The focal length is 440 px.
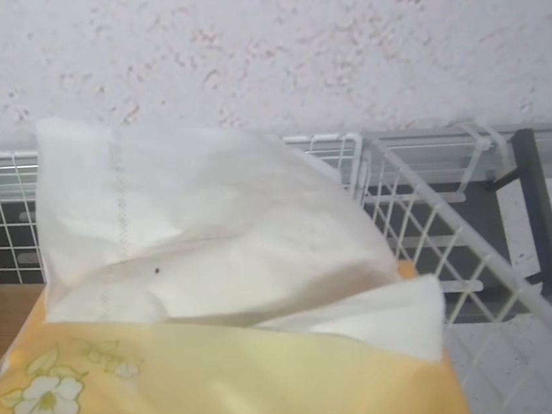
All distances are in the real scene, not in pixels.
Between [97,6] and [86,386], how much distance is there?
0.911ft

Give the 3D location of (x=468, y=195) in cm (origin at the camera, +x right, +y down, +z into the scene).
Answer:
(13.7, -0.4, 39.4)

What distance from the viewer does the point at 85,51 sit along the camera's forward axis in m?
0.312

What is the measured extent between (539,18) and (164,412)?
1.266ft

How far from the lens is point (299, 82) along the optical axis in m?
0.364

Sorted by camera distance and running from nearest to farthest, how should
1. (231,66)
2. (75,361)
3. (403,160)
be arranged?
(75,361) → (231,66) → (403,160)

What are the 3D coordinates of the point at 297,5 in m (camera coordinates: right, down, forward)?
(0.009, -0.126, 0.339)

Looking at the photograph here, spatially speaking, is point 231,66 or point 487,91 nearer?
point 231,66

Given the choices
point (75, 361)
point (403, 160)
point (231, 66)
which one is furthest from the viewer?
point (403, 160)

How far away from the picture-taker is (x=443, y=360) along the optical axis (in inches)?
4.80

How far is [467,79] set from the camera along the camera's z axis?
0.396 meters

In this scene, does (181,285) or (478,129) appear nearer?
(181,285)

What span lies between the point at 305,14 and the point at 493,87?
6.16 inches

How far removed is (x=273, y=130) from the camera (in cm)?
37.6

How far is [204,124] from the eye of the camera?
0.359 meters

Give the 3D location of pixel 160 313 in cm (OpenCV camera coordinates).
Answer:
(-3.2, 2.7, 11.7)

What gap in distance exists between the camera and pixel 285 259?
13.0 centimetres

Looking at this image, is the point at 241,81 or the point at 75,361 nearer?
the point at 75,361

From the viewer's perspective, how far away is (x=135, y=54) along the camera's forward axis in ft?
1.056

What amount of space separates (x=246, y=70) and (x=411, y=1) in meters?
0.115

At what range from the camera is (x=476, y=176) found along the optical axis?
392 mm

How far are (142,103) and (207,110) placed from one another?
5.1 centimetres

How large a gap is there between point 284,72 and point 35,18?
183mm
